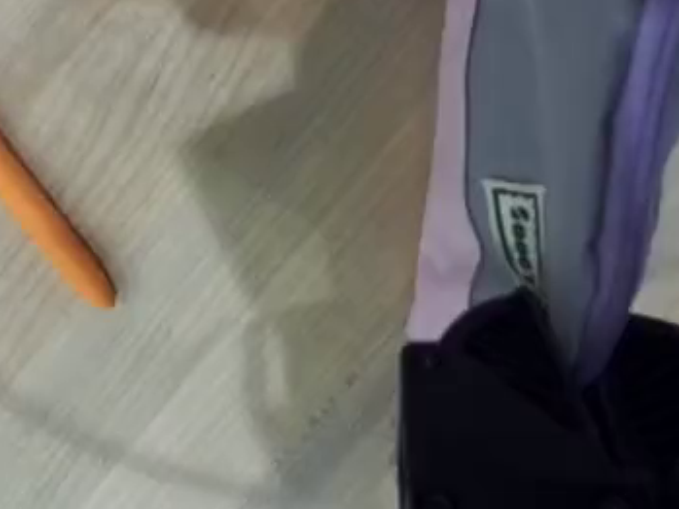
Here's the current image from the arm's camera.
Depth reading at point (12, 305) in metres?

0.235 meters.

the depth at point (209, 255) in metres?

0.241 meters.

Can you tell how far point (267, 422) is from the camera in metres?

0.260 meters.

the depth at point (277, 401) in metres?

0.259 meters.

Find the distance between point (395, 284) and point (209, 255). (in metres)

0.066 meters.

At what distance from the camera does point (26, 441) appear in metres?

0.247 meters.

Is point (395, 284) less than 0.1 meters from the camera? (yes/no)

No.

